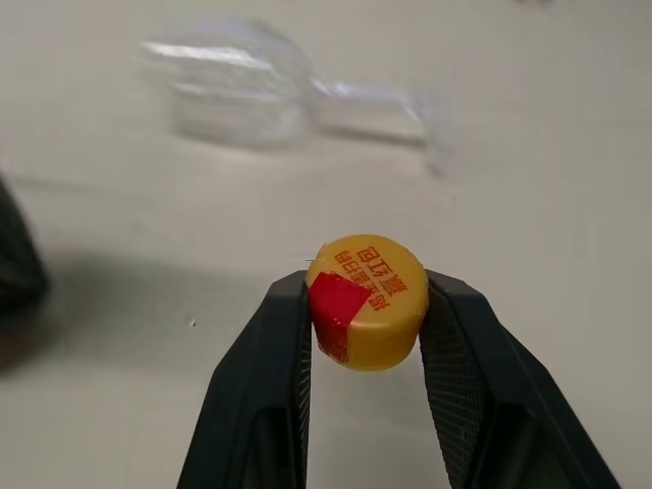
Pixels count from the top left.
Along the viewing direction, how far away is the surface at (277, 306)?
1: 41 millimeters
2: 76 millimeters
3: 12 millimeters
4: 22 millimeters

2

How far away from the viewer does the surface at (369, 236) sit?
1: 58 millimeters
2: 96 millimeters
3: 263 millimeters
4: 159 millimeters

2

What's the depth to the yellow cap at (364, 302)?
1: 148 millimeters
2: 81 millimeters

2

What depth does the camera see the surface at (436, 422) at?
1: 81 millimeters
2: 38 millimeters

1

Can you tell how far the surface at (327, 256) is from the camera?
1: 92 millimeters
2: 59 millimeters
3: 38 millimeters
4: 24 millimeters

1

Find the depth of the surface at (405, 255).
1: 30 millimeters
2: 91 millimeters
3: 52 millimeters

2

